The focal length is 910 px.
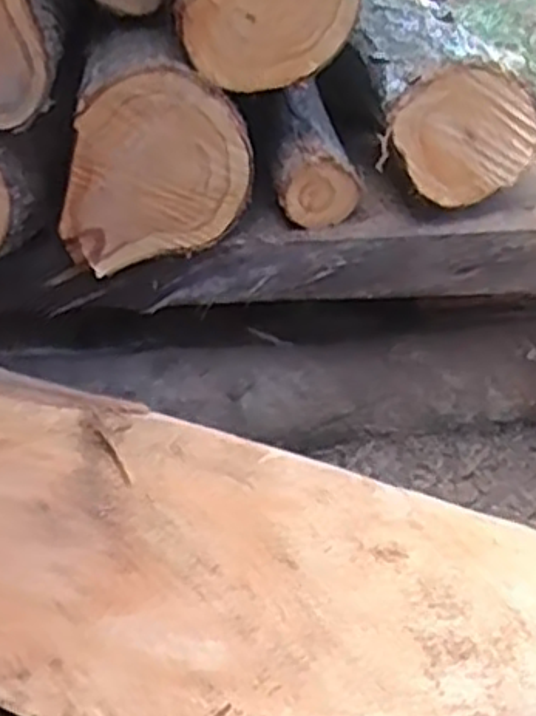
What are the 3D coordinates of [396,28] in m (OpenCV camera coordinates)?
(0.171, -0.439, 1.194)

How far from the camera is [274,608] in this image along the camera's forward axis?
758 millimetres

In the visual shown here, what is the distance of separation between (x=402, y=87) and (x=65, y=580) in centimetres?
66.0

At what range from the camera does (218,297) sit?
1.245m

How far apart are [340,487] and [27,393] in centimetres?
33.6

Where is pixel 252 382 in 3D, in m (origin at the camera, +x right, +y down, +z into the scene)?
(-0.023, 0.037, 1.395)

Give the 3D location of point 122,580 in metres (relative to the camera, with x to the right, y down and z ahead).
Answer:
(-0.125, 0.192, 0.811)

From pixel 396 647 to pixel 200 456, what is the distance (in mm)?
242

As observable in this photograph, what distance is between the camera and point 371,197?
120.7 centimetres

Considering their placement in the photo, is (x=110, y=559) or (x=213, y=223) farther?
(x=213, y=223)

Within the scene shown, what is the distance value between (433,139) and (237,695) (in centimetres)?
65.4

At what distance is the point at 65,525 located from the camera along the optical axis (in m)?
0.845

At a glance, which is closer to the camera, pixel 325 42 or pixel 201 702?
pixel 201 702

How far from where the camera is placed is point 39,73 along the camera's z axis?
106.8 cm

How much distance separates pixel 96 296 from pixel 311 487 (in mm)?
604

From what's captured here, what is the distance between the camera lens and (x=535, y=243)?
3.560ft

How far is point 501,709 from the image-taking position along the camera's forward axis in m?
0.678

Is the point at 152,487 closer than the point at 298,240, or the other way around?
the point at 152,487

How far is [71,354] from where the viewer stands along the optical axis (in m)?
1.471

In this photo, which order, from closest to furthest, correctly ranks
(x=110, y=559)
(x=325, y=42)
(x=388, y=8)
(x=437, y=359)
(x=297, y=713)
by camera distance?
1. (x=297, y=713)
2. (x=110, y=559)
3. (x=325, y=42)
4. (x=388, y=8)
5. (x=437, y=359)

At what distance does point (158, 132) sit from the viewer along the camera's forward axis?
1.115 m

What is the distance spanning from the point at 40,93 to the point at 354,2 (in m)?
0.389

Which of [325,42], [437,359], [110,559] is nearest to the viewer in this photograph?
[110,559]
